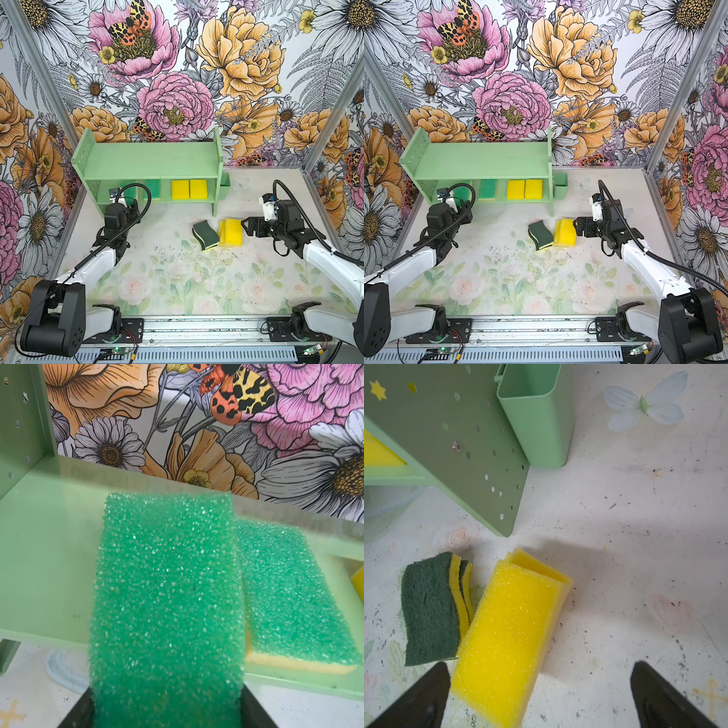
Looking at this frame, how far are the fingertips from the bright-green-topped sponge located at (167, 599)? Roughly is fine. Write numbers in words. Four centimetres.
